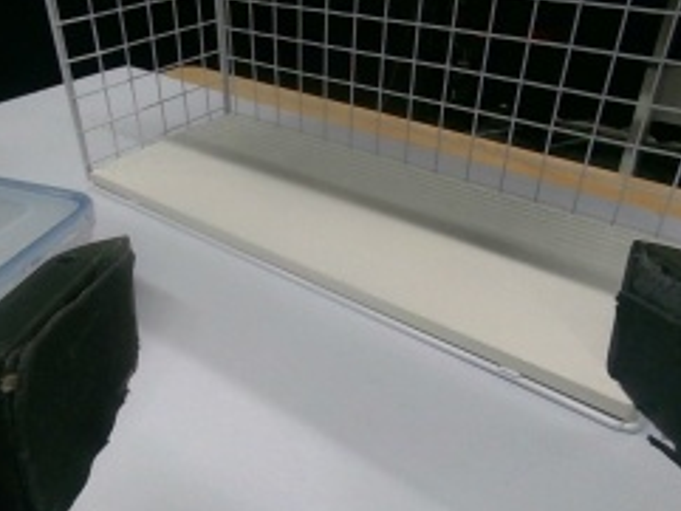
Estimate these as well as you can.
Tell me how far into the scene the spot at (591, 509) sits, measured from the camera. Use centimetres. Tell me briefly. Roughly 24.6 cm.
Compared with the spot at (526, 374), is the spot at (323, 151) closer to the camera? Answer yes or no. No
What's the z-distance of the spot at (591, 402) from the camera? Use centimetres. Tell me briefly. Estimated at 28.5 cm.
